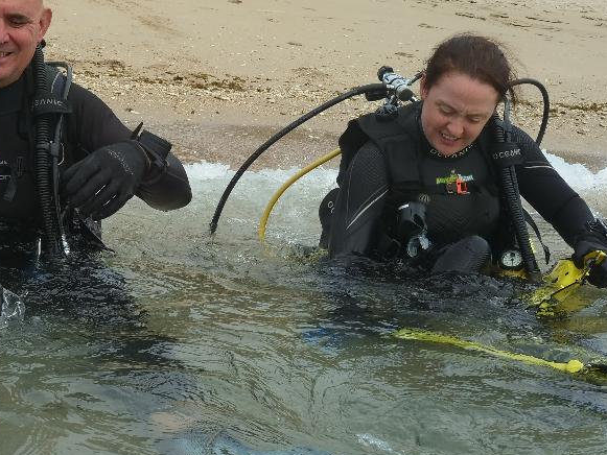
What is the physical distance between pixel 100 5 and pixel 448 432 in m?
7.49

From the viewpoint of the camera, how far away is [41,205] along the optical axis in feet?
10.8

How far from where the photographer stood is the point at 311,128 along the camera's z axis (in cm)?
803

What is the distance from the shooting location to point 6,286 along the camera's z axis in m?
3.47

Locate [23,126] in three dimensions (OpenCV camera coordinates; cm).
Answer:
(-81, -29, 339)

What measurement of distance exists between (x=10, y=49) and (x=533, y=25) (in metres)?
8.67

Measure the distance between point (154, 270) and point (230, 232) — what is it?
0.97 m

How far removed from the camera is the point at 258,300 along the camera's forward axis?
158 inches

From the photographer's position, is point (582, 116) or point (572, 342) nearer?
point (572, 342)

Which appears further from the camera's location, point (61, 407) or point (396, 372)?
point (396, 372)

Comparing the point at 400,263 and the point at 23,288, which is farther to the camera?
the point at 400,263

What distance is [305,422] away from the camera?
9.61 ft

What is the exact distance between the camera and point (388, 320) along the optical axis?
12.2 feet

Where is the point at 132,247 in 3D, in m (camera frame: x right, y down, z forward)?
(-0.69, 0.08, 4.72)

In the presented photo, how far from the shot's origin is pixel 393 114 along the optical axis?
4146 millimetres

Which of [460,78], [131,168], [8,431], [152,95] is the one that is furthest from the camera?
[152,95]

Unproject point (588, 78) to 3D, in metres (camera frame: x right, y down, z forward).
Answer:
(2.29, -1.21, 9.75)

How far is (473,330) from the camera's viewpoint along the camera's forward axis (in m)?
3.73

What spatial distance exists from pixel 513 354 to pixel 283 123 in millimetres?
4543

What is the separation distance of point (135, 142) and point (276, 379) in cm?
78

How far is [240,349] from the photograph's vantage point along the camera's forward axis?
345 centimetres

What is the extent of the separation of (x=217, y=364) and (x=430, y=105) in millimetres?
1231

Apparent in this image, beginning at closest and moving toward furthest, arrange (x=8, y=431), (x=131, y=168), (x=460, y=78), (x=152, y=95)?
1. (x=8, y=431)
2. (x=131, y=168)
3. (x=460, y=78)
4. (x=152, y=95)
